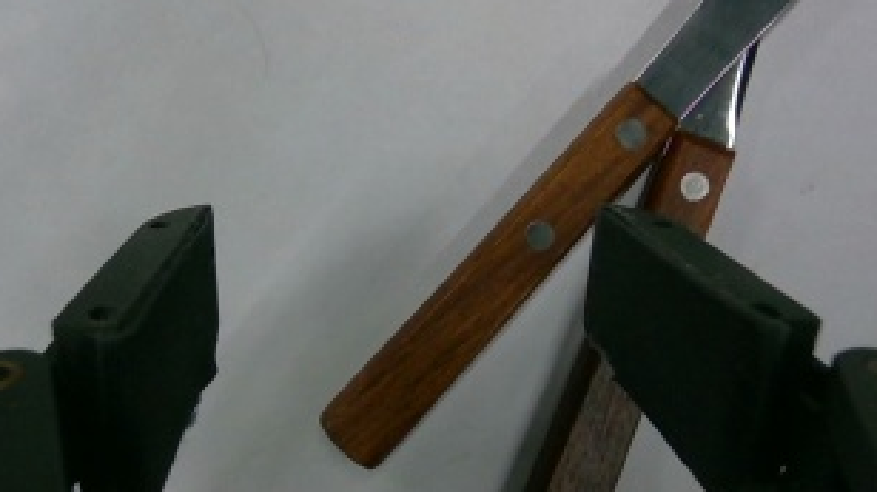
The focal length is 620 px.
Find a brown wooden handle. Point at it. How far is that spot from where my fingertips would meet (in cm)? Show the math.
Where the fingertips would meet: at (408, 243), depth ≈ 11.4 cm
Brown wooden handle: at (408, 376), depth ≈ 13.2 cm
Forward = object depth − fingertip depth = 13.2 − 11.4 = 1.8 cm
Right of the fingertips ≈ 0.2 cm
Down from the fingertips ≈ 3.0 cm
Distance = √(forward² + right² + down²) = √(1.8² + 0.2² + 3.0²) = 3.5 cm
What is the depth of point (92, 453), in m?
0.067
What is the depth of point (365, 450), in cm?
13.2
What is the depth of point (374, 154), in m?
0.139
